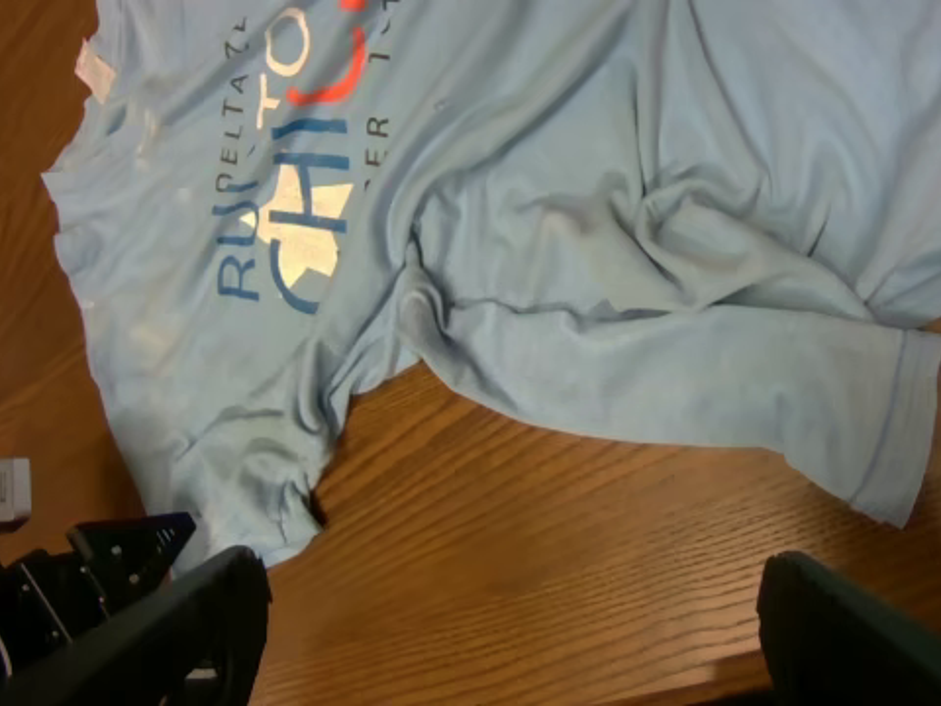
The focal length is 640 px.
how far left right up down to get on the T-shirt @ (638, 206)
Answer in inches. Answer in a sentence.
The planar move that aligns the end effector with the T-shirt @ (638, 206) is 2.3 inches right and 0.3 inches up.

Along the approach direction, how far is the T-shirt @ (638, 206) past the fingertips (inches)? Answer in a sentence.
Measured along the approach axis, the fingertips are short of the T-shirt @ (638, 206) by 9.2 inches.

